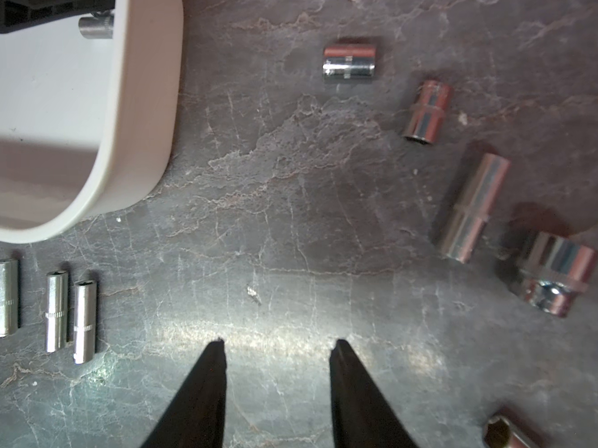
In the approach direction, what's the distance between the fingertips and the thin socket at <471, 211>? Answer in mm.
I'd say 57 mm.

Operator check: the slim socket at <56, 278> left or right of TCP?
Left, no doubt.

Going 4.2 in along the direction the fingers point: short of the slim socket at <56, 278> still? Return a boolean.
false

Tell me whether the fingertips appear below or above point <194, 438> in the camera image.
In the camera image, the fingertips are above point <194, 438>.

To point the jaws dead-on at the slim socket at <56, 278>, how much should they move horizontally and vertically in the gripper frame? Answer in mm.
Go 141 mm to the left and 47 mm down.

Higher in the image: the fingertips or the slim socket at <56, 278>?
The slim socket at <56, 278> is higher in the image.

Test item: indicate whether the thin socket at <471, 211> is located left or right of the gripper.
Hmm, right.

